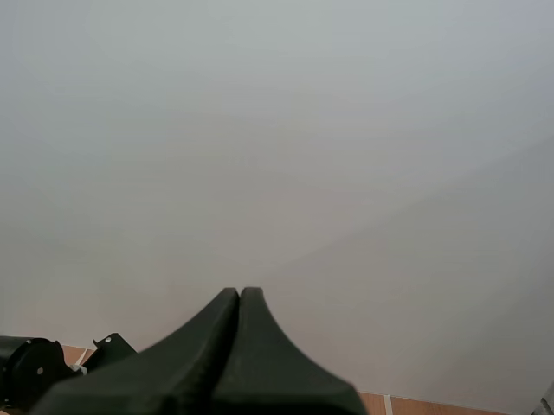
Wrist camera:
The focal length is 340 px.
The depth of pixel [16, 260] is 60.8 cm.
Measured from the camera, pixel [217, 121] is 42.3 cm away.
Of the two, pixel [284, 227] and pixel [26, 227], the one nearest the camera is pixel [284, 227].
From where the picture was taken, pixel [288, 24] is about 36.0 cm away.
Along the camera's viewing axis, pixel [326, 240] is 48.7 cm out.
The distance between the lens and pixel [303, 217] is 47.4 cm.
